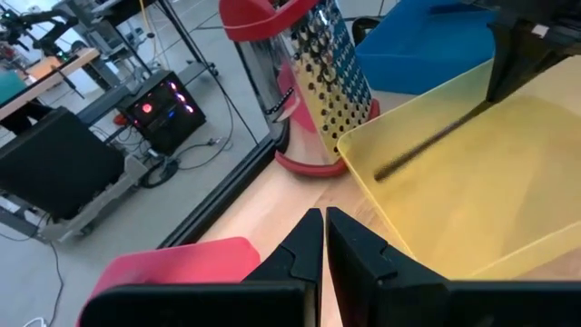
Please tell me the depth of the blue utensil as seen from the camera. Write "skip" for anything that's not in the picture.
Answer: skip
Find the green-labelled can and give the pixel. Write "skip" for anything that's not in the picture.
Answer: skip
